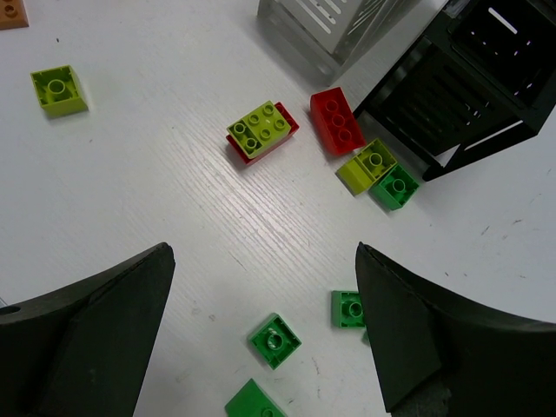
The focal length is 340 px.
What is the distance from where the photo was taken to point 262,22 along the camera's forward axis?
35.5cm

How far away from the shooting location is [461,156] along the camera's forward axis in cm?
30.7

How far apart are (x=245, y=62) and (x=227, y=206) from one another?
0.493 ft

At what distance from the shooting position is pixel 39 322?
0.067m

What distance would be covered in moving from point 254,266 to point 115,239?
0.404ft

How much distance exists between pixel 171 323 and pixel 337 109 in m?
0.249

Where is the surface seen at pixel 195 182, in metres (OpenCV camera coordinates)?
(-0.077, -0.028, 0.313)

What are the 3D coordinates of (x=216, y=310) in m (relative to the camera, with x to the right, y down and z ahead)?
(-0.054, 0.085, 0.298)

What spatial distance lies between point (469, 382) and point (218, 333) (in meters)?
0.257

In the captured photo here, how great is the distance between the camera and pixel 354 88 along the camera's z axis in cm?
36.2

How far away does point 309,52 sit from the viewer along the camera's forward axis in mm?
359

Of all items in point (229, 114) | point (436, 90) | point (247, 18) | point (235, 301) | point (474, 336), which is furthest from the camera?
point (247, 18)

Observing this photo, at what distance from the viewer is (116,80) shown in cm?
31.6

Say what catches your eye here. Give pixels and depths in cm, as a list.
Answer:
- green brick [395, 187]: 33.8 cm
- red brick [337, 122]: 33.5 cm
- lime brick [369, 165]: 33.0 cm

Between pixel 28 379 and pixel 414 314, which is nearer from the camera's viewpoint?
pixel 28 379

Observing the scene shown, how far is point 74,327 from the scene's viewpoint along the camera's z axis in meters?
0.077

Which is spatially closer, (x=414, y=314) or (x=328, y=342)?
(x=414, y=314)

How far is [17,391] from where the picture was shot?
0.064m
